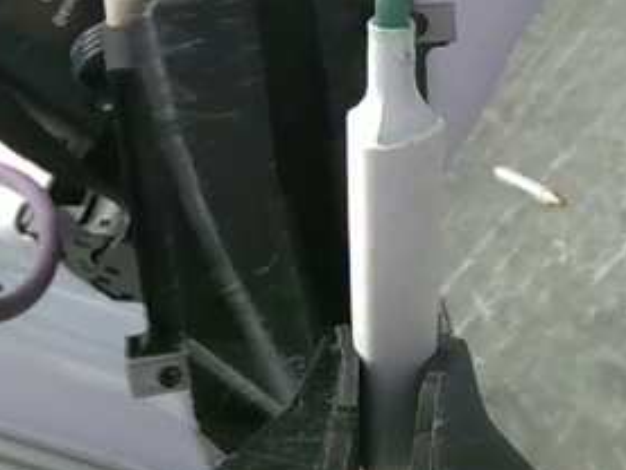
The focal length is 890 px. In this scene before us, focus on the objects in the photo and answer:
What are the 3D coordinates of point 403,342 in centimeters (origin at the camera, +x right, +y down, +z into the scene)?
(1.3, 1.5, 12.3)

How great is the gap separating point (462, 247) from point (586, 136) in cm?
15.6

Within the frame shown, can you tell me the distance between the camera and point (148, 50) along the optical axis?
7.26 inches

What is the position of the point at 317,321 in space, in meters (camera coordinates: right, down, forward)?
(0.001, 0.017, 0.176)

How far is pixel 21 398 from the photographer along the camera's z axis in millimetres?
856

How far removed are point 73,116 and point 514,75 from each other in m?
0.580

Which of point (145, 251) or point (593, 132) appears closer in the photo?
point (145, 251)

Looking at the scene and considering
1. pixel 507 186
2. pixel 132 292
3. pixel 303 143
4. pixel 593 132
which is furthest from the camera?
pixel 507 186

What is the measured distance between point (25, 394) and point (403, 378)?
31.25 inches

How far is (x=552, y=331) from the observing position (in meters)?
0.556

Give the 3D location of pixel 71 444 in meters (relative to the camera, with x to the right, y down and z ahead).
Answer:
(-0.228, 0.200, 0.879)

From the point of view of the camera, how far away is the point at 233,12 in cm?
18.3

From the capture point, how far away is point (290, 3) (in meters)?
0.185

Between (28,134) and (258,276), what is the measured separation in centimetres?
12.7

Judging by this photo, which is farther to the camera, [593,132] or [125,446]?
[125,446]

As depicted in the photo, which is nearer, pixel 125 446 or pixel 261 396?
pixel 261 396

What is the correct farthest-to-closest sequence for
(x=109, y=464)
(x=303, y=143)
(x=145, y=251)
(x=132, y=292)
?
(x=109, y=464)
(x=132, y=292)
(x=145, y=251)
(x=303, y=143)

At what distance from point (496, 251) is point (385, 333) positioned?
56.3 cm

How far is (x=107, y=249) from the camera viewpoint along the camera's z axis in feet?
1.082

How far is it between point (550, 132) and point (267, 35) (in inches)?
20.72

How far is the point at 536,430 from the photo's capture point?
1.730 ft

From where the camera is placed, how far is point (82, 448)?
884 mm

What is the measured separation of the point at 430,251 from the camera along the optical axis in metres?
0.117
